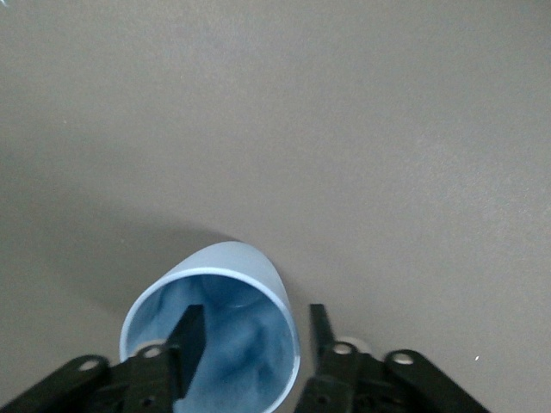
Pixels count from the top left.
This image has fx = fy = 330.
the depth at the cup at column 213, row 331? (Unit: cm) Reply in plain English.
From the viewpoint of this photo, the cup at column 213, row 331 is 20.5 centimeters away.
i need the depth for pixel column 370, row 142
(Unit: cm) Reply in plain English.
The distance between the camera and pixel column 370, row 142 comes out to 23.9 centimeters.
What's the range from the camera to pixel column 117, row 267? (Unit: cm) Reply in plain English.
Pixel column 117, row 267 is at a depth of 24.5 centimeters.
